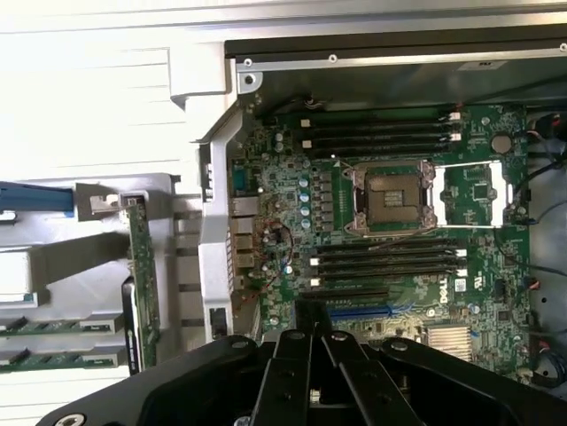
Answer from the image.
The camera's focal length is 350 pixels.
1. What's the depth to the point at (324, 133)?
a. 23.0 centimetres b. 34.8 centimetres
b
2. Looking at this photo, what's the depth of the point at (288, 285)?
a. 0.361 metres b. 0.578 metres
a
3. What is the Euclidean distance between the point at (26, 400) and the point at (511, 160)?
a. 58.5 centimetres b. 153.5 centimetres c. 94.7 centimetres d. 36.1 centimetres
a
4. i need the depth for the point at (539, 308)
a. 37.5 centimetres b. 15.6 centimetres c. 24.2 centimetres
a
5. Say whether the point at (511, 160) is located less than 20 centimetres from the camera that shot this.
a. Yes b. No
b
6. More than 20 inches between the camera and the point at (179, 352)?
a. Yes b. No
b
